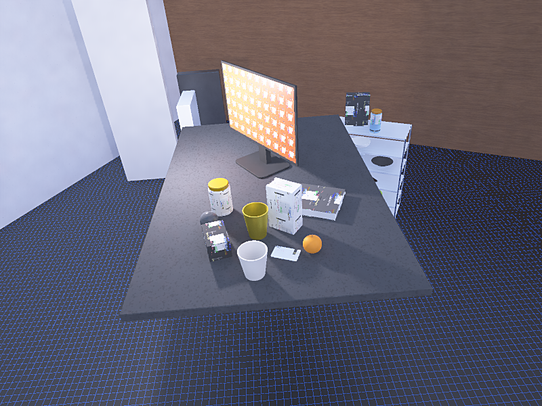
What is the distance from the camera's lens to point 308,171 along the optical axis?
166.9 cm

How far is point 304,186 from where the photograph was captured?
4.972ft

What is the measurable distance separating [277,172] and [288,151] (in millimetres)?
165

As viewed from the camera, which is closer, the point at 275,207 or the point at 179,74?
the point at 275,207

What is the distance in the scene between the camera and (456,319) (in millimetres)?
2124

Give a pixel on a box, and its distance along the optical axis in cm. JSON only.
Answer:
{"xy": [284, 205], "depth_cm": 127.0}

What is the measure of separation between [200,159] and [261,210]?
2.082 feet

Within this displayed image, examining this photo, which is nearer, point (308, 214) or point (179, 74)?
point (308, 214)

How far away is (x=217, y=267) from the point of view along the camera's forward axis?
120.9 centimetres

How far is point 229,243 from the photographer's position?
121.6 cm

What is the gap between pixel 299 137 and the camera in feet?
6.44

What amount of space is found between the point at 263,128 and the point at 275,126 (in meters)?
0.09

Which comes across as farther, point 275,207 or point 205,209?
point 205,209

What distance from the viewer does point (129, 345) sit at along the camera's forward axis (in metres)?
2.11

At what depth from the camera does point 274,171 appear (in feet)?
5.47

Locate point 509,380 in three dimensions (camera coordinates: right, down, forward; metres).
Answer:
(1.115, 0.833, 1.821)

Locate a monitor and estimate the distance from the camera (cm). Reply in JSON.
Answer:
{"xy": [263, 118], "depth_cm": 158.6}

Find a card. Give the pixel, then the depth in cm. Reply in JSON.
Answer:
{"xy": [285, 253], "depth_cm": 124.3}

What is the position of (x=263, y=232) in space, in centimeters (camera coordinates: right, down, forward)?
(-2.6, 9.8, 129.5)

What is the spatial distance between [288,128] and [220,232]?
0.49 metres
